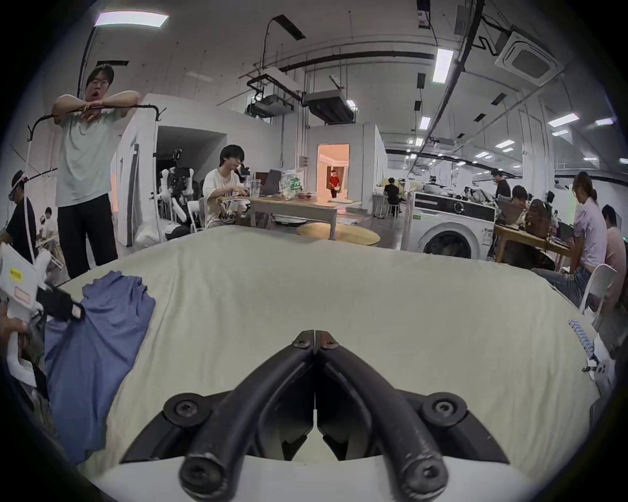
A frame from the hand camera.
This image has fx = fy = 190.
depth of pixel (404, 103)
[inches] 192 in.
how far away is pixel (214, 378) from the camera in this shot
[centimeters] It's about 20 cm away.
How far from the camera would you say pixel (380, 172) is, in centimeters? It's 600 cm away.
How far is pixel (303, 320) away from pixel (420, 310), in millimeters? Estimated: 267 mm.
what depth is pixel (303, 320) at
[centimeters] That's 35 cm.
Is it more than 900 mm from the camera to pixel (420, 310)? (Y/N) N.
